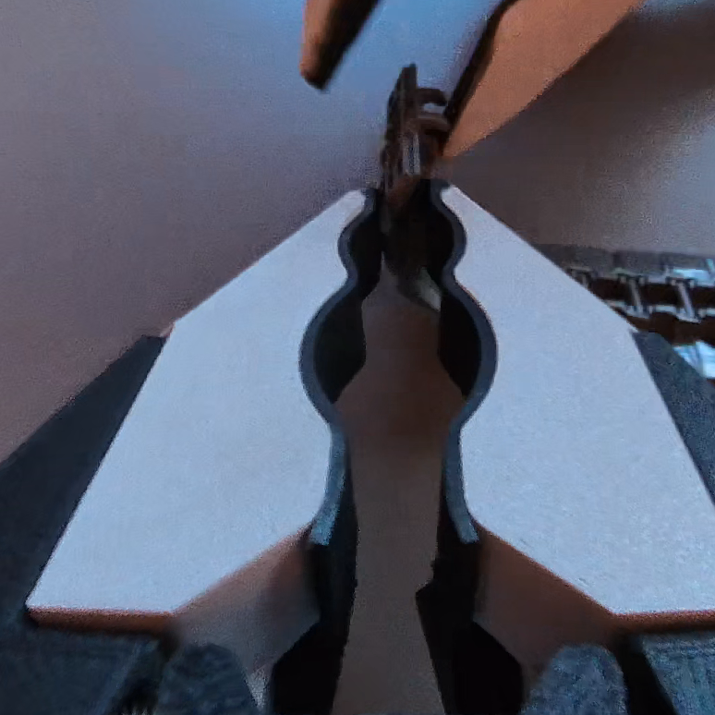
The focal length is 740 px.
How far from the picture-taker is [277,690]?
0.150 meters

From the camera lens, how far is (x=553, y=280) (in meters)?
0.103

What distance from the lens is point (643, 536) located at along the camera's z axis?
71 mm

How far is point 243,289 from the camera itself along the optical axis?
0.105 metres
